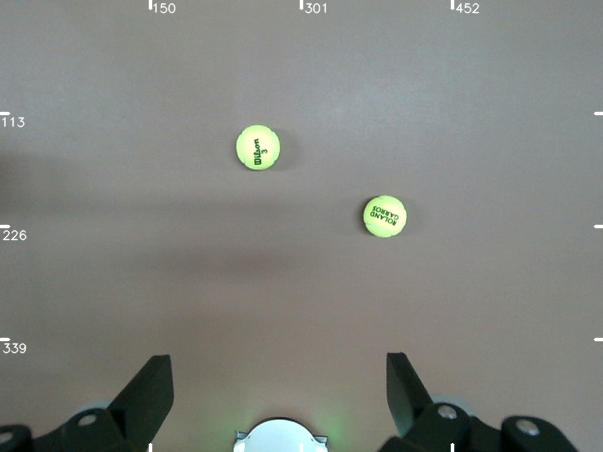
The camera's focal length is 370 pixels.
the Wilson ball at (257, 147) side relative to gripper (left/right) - left
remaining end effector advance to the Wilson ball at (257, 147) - 16 in
